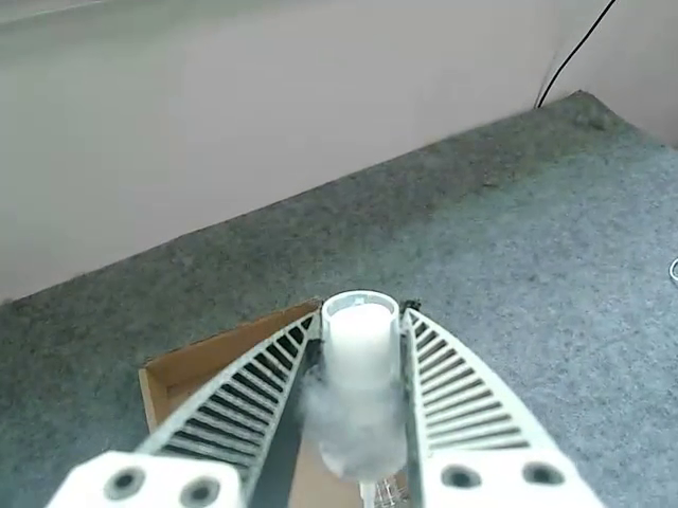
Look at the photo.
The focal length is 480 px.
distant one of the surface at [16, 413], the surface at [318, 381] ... the surface at [16, 413]
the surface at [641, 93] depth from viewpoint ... 30.2 inches
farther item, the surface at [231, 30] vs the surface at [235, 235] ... the surface at [235, 235]
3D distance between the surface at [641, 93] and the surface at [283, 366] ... 34.2 inches
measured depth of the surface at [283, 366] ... 4.5 inches
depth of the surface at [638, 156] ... 22.6 inches
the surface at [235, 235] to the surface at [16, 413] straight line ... 9.3 inches
